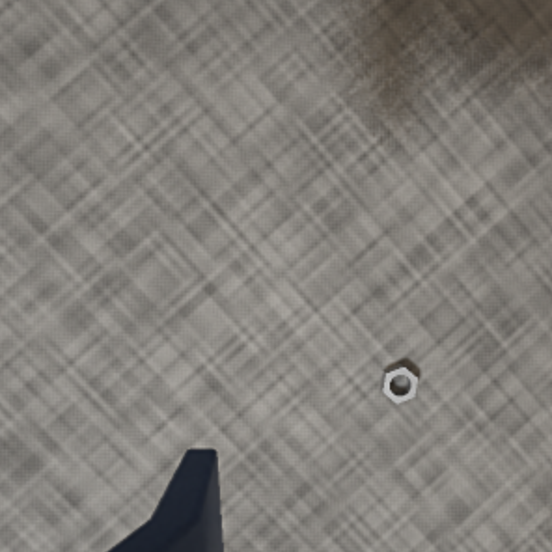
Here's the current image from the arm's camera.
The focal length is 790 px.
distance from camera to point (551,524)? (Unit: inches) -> 12.5 in or so.
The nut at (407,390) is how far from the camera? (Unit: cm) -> Approximately 30.7 cm.
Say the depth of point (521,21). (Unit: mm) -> It's roughly 301 mm from the lens.
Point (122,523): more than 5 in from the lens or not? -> Yes.
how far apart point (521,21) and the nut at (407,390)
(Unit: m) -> About 0.151 m, straight-line.
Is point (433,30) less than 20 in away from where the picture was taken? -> Yes.
